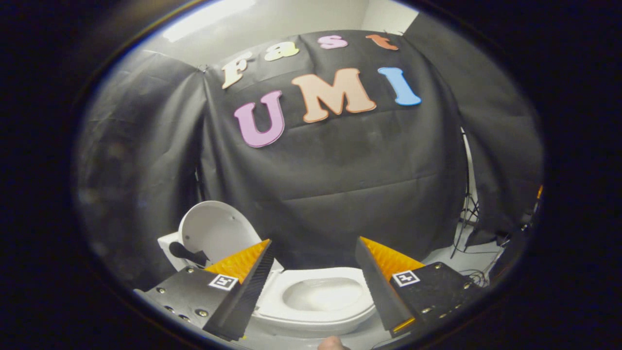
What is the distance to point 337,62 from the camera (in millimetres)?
617

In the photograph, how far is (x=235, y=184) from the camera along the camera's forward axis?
2.694 ft

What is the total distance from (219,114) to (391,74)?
105.6cm

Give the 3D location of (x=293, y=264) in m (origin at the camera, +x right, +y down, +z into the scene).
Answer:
(-0.126, 0.557, 0.807)

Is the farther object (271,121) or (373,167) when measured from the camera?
(271,121)

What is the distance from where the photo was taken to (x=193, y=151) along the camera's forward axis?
0.69 m

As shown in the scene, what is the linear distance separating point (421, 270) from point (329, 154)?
66.9 centimetres

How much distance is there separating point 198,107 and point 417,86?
1.31 meters

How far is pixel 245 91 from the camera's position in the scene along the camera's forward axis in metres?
0.74

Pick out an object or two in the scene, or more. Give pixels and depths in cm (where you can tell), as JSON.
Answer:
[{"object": "bowl", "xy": [318, 296]}, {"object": "black cloth wall", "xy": [340, 194], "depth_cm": 70.3}, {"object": "toilet lid", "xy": [216, 231]}]

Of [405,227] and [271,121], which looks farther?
[271,121]

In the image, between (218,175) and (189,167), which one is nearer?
(189,167)

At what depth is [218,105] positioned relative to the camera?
2.624ft

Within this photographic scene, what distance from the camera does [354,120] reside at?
2.177ft

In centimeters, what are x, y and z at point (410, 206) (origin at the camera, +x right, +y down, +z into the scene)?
(44.6, 13.3, 63.8)

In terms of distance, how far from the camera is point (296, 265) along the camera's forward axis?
80.2cm

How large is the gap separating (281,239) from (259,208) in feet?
0.75

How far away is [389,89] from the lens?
0.61 m
